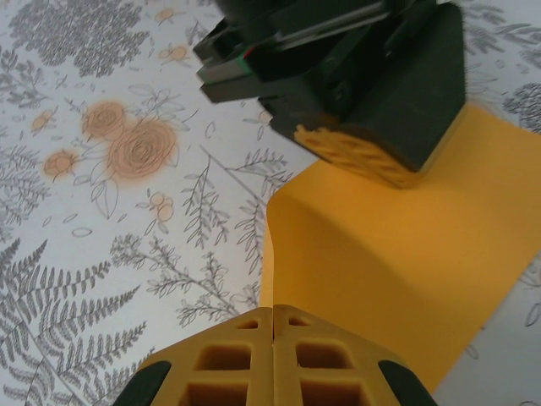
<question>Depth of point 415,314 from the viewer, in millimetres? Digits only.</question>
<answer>133</answer>
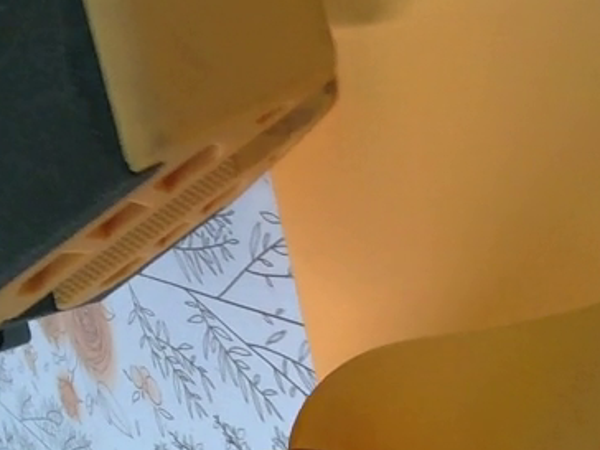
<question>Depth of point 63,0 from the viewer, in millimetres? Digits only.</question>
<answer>72</answer>
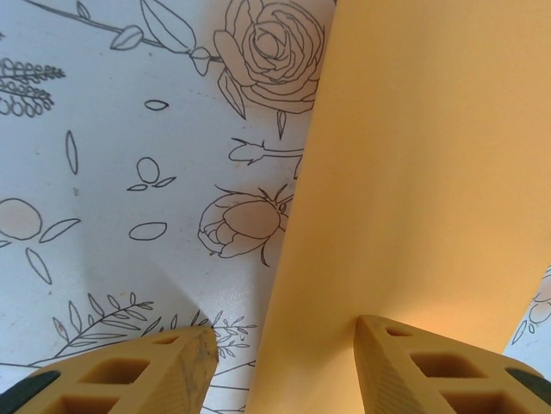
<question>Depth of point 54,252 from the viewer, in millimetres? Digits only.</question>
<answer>73</answer>
